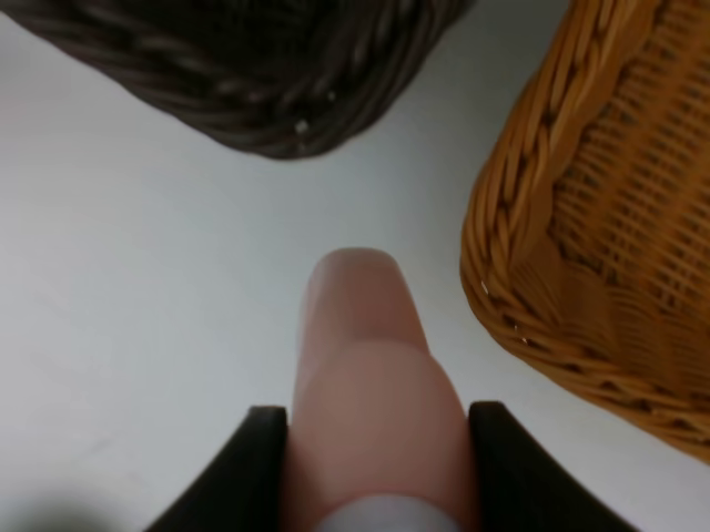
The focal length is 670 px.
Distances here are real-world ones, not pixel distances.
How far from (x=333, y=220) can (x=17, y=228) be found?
4.75 inches

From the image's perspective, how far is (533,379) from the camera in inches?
11.13

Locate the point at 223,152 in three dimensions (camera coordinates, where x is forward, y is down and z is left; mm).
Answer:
(258, -46, 51)

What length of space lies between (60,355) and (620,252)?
219 mm

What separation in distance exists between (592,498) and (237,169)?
202 mm

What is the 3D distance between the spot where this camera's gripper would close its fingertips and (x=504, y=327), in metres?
0.101

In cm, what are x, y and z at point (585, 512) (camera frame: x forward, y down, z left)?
(8.1, 2.9, -2.8)

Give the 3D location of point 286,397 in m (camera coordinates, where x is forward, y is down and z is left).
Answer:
(0.276, 0.052, 0.028)

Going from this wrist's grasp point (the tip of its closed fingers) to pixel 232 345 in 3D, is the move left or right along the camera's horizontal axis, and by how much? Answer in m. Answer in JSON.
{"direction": "left", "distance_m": 0.054}

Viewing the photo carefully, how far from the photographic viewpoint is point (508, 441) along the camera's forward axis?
10.0 centimetres

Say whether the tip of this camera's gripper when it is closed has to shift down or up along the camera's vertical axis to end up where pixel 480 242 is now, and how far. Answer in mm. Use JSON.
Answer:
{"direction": "up", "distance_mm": 40}

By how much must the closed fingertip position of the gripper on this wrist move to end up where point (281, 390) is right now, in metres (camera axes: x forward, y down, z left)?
(0.156, 0.018, 0.035)

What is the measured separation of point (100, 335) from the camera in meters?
0.267

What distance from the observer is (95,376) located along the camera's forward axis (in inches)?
10.60

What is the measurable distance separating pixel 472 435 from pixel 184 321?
18.3cm

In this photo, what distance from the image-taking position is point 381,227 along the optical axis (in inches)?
10.52

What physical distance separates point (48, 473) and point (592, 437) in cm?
22.7

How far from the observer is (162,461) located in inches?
10.89

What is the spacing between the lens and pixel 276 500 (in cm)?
10.4

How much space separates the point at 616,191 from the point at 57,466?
0.796 ft

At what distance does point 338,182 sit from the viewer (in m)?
0.263

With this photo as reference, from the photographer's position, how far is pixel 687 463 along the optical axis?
29.4 cm
